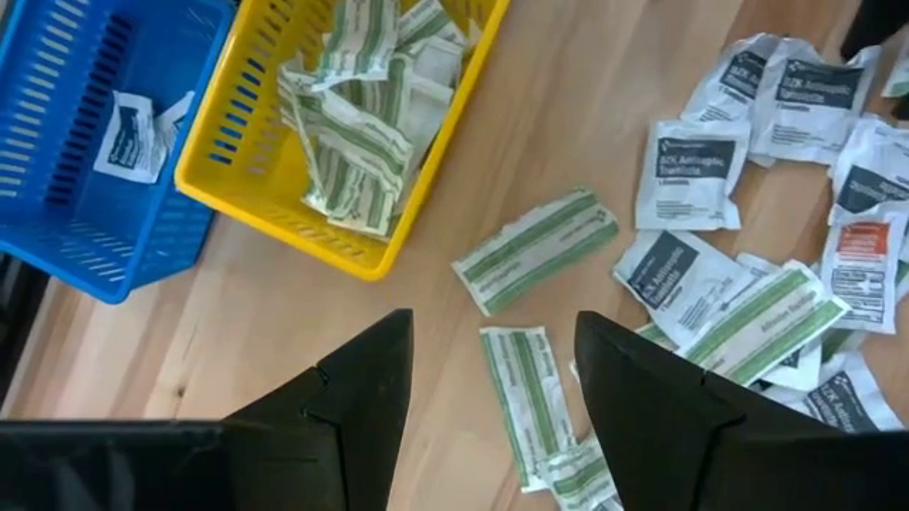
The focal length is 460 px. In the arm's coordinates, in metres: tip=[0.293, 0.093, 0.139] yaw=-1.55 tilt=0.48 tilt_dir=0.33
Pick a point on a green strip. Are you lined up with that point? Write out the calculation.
Green strip: pixel (524, 391)
Going straight down, the gripper lands at: (517, 322)
Error right in the picture: about 0.003 m
Error up in the picture: about -0.036 m
Picture right, in the arm's axes = (cos(yaw), sin(yaw)) = (cos(-1.55), sin(-1.55)) = (0.021, -1.000)
Picture up, in the arm's axes = (-sin(yaw), cos(yaw)) = (1.000, 0.021)
Move = error right * picture right + error up * picture up = 0.003 * (0.021, -1.000) + (-0.036) * (1.000, 0.021) = (-0.036, -0.004) m
New position = tip + move = (0.293, 0.093) + (-0.036, -0.004) = (0.257, 0.089) m
Length of the move = sqrt((-0.036)^2 + (-0.004)^2) = 0.036 m
Lined up (within 0.02 m)? 0.036 >= 0.02, so no
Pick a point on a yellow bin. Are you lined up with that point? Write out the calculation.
Yellow bin: pixel (284, 213)
Going straight down, the gripper lands at: (517, 322)
Error right in the picture: about -0.113 m
Error up in the picture: about 0.054 m
Picture right, in the arm's axes = (cos(yaw), sin(yaw)) = (cos(-1.55), sin(-1.55)) = (0.021, -1.000)
Picture up, in the arm's axes = (-sin(yaw), cos(yaw)) = (1.000, 0.021)
Move = error right * picture right + error up * picture up = -0.113 * (0.021, -1.000) + 0.054 * (1.000, 0.021) = (0.052, 0.114) m
New position = tip + move = (0.293, 0.093) + (0.052, 0.114) = (0.345, 0.207) m
Length of the move = sqrt(0.052^2 + 0.114^2) = 0.125 m
Lined up (within 0.02 m)? 0.125 >= 0.02, so no
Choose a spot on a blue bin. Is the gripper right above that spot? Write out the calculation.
Blue bin: pixel (85, 213)
Going straight down, the gripper lands at: (517, 322)
Error right in the picture: about -0.261 m
Error up in the picture: about 0.064 m
Picture right, in the arm's axes = (cos(yaw), sin(yaw)) = (cos(-1.55), sin(-1.55)) = (0.021, -1.000)
Picture up, in the arm's axes = (-sin(yaw), cos(yaw)) = (1.000, 0.021)
Move = error right * picture right + error up * picture up = -0.261 * (0.021, -1.000) + 0.064 * (1.000, 0.021) = (0.059, 0.262) m
New position = tip + move = (0.293, 0.093) + (0.059, 0.262) = (0.352, 0.355) m
Length of the move = sqrt(0.059^2 + 0.262^2) = 0.269 m
Lined up (within 0.02 m)? 0.269 >= 0.02, so no
